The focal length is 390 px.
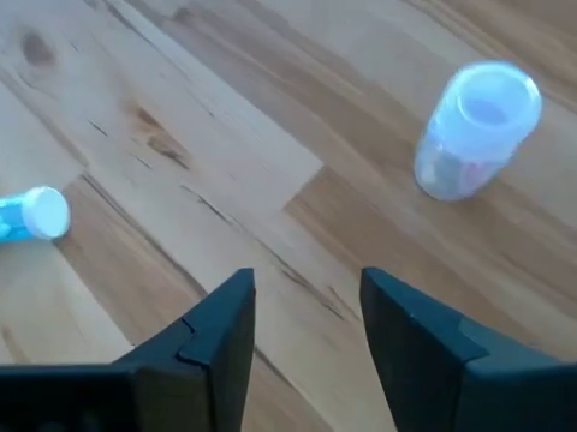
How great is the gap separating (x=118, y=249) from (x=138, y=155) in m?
0.055

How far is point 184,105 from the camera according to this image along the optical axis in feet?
0.742

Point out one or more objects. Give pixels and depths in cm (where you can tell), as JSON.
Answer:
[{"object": "blue bottle", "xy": [1, 220], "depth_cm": 19.9}, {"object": "clear bottle", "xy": [477, 130]}]

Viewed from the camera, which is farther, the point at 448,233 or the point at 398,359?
the point at 448,233

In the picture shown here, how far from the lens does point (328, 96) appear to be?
0.708 ft

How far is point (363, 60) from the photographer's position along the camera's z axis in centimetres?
22.0

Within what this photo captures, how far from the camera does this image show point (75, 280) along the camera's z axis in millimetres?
202

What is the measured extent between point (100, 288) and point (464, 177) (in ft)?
0.598

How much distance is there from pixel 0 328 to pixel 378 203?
0.207m

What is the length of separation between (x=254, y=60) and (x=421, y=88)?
9.6 cm

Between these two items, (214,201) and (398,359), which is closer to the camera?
(398,359)

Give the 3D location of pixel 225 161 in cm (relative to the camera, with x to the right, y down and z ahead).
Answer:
(-3.5, -3.0, 21.2)

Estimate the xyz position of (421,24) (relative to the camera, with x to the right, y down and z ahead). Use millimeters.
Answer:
(75, -109, 222)

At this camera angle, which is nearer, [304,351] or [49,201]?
[304,351]

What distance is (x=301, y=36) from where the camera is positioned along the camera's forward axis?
23.0cm

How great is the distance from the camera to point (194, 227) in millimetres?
203

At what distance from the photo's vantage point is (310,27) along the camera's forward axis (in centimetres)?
23.2

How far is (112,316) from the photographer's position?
19.4 centimetres
